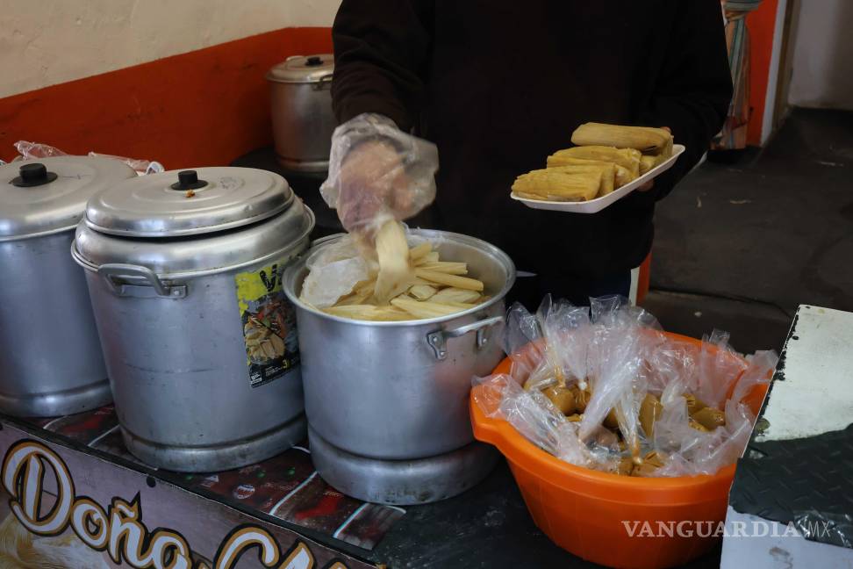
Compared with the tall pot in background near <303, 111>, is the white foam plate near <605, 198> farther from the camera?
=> nope
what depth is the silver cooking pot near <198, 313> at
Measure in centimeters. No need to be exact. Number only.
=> 153
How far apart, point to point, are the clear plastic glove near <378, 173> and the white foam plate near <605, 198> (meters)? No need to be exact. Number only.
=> 0.31
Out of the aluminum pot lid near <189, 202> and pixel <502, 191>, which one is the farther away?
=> pixel <502, 191>
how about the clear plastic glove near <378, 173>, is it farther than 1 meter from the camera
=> yep
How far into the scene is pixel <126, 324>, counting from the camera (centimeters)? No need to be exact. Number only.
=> 155
